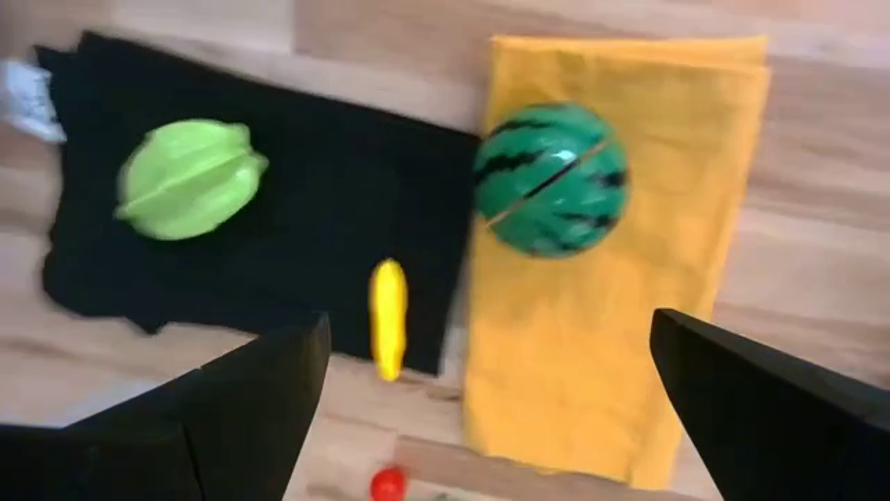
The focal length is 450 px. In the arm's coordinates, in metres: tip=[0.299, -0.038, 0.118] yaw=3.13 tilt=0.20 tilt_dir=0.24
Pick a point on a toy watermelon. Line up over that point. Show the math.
Toy watermelon: at (551, 159)
Where the gripper would land: (517, 232)
Offset right in the image ≈ 0.010 m
Offset up in the image ≈ 0.027 m
Image right, in the arm's axes = (cos(yaw), sin(yaw)) = (cos(3.13), sin(3.13)) = (-1.000, 0.012)
Image up, in the arm's axes = (-sin(yaw), cos(yaw)) = (-0.012, -1.000)
Move = offset right · image right + offset up · image up = 0.010 · (-1.000, 0.012) + 0.027 · (-0.012, -1.000) = (-0.010, -0.027) m
New position = tip + move = (0.299, -0.038) + (-0.010, -0.027) = (0.289, -0.065) m
Length of the move = √((-0.010)² + (-0.027)²) = 0.029 m
Already lined up (within 0.02 m)? 0.029 ≥ 0.02, so no
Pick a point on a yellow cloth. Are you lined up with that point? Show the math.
Yellow cloth: at (570, 411)
Where the gripper would land: (517, 232)
Offset right in the image ≈ 0.034 m
Offset up in the image ≈ -0.129 m
Image right, in the arm's axes = (cos(yaw), sin(yaw)) = (cos(3.13), sin(3.13)) = (-1.000, 0.012)
Image up, in the arm's axes = (-sin(yaw), cos(yaw)) = (-0.012, -1.000)
Move = offset right · image right + offset up · image up = 0.034 · (-1.000, 0.012) + (-0.129) · (-0.012, -1.000) = (-0.032, 0.129) m
New position = tip + move = (0.299, -0.038) + (-0.032, 0.129) = (0.267, 0.091) m
Length of the move = √((-0.032)² + 0.129²) = 0.133 m
Lined up (within 0.02 m)? 0.133 ≥ 0.02, so no
